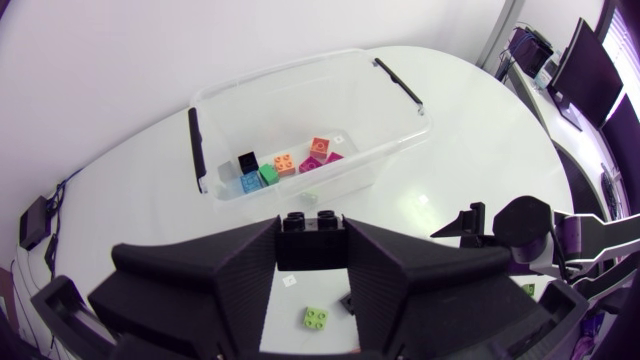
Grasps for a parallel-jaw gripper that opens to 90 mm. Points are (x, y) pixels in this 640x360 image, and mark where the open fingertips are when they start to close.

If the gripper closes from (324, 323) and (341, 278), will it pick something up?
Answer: No

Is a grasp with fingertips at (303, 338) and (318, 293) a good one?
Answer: Yes

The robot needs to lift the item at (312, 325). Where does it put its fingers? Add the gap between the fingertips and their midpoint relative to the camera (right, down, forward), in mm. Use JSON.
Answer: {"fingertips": [[298, 313], [332, 321]], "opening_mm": 53, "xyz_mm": [7, 232, 283]}

